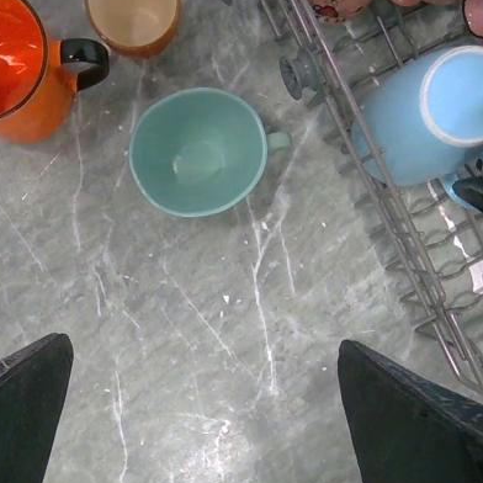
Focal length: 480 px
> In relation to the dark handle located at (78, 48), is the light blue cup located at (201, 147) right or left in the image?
right
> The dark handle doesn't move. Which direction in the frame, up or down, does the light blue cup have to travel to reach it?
up
